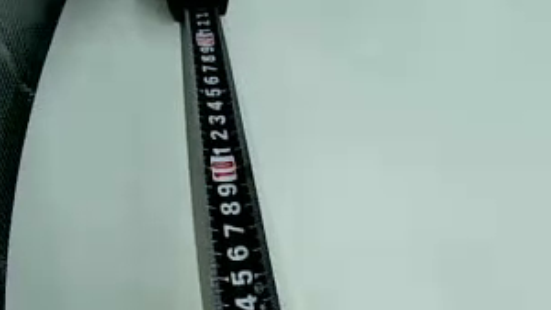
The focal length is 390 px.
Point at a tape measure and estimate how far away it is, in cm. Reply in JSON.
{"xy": [238, 288], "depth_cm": 13.8}
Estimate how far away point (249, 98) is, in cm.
19.5
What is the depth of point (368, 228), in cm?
16.0
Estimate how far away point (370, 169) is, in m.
0.174
